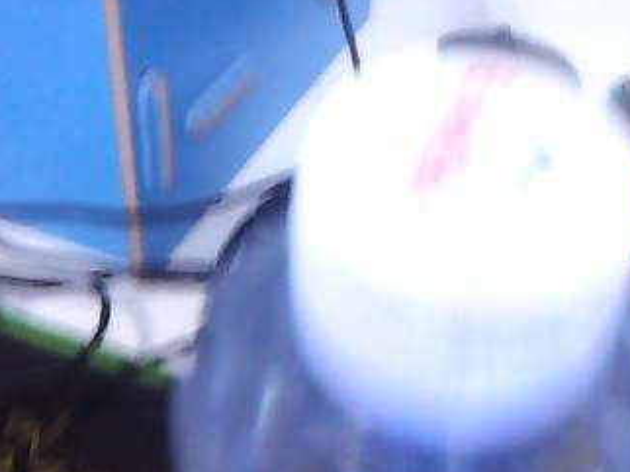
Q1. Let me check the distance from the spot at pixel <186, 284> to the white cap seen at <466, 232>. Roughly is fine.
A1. 239mm

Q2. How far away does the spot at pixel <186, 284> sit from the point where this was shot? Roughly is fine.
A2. 306mm

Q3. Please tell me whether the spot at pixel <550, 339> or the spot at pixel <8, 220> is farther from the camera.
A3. the spot at pixel <8, 220>

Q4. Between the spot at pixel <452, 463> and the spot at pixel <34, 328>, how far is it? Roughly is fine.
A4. 232mm

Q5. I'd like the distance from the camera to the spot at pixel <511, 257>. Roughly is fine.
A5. 73mm

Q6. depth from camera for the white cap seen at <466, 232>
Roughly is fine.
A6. 74mm

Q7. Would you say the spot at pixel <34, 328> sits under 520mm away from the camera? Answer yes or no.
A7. yes

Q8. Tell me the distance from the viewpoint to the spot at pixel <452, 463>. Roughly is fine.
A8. 86mm

